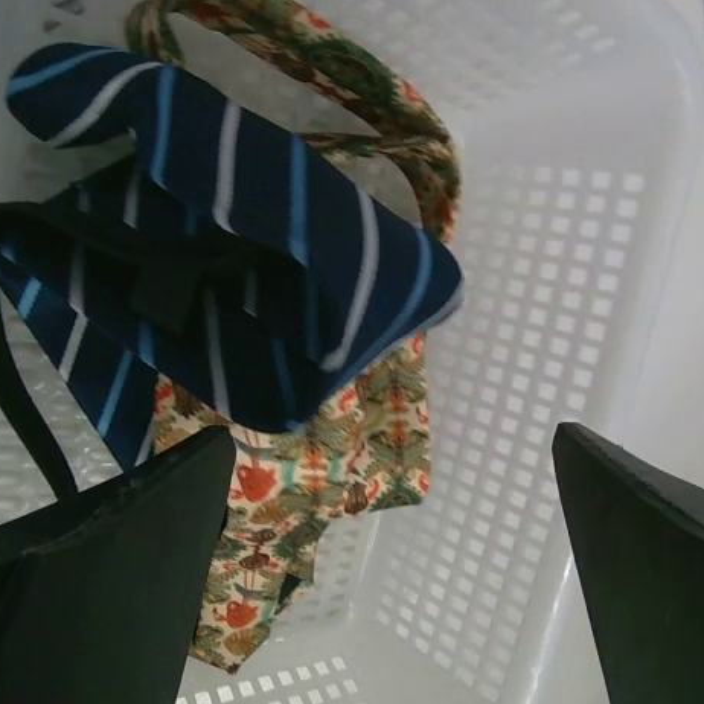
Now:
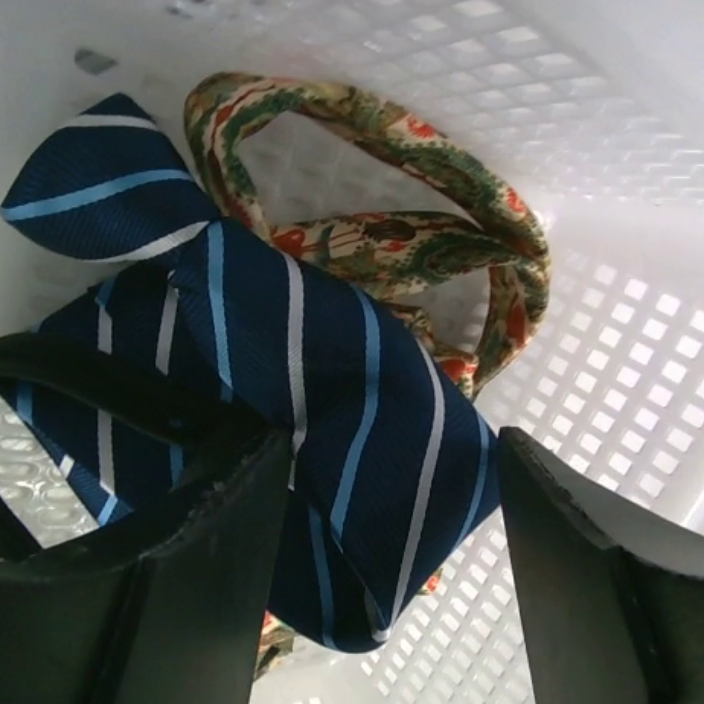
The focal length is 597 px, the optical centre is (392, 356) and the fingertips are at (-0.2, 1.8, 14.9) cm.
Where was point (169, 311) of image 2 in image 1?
[134, 187]
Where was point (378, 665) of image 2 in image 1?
[393, 610]
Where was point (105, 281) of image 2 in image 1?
[85, 177]
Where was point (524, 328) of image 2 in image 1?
[449, 208]
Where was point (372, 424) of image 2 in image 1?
[304, 221]
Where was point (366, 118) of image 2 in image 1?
[273, 7]
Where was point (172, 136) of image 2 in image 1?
[114, 45]
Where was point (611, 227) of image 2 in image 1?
[511, 129]
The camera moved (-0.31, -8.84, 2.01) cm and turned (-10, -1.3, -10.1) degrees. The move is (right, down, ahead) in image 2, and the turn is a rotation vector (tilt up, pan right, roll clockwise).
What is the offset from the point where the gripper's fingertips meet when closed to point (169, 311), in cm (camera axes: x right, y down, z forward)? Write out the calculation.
In image 1: (134, 187)
Lens distortion: small
Without the rotation = (134, 187) rotated by (10, 1.3, 10.1) degrees = (176, 24)
Disparity in y = 24 − 311 = -287 px
Pixels from centre = 24 − 356 = -332 px
Depth = (focal length × move down − pixels from centre × move ahead) ÷ disparity = (597 × (-8.84) − (-332) × 2.01) ÷ (-287) = (-5277.48 − (-667.32)) ÷ (-287) = -4610.16 ÷ (-287) = 16.1 cm
Right of the camera = (x − centre x) × depth ÷ focal length = (169 − 392) × 16.1 ÷ 597 = -6.0 cm
Down from the camera = (y − centre y) × depth ÷ focal length = (311 − 356) × 16.1 ÷ 597 = -1.2 cm
Offset = (right, down, depth) − fingertips = (-6.0, -1.2, 16.1) − (-0.2, 1.8, 14.9) = (-5.8, -3.0, 1.2) cm
Between the fingers? no
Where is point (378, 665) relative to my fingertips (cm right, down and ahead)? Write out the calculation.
In image 1: (393, 610)
Lens distortion: small
Without the rotation = (393, 610) rotated by (10, 1.3, 10.1) degrees = (373, 492)
Disparity in y = 492 − 665 = -173 px
Pixels from centre = 492 − 356 = 136 px
Depth = (focal length × move down − pixels from centre × move ahead) ÷ disparity = (597 × (-8.84) − 136 × 2.01) ÷ (-173) = (-5277.48 − 273.36) ÷ (-173) = -5550.84 ÷ (-173) = 32.1 cm
Right of the camera ≈ -0.7 cm
Down from the camera ≈ 16.9 cm
Offset = (right, down, depth) − fingertips = (-0.7, 16.9, 32.1) − (-0.2, 1.8, 14.9) = (-0.5, 15.1, 17.2) cm
Between the fingers? no
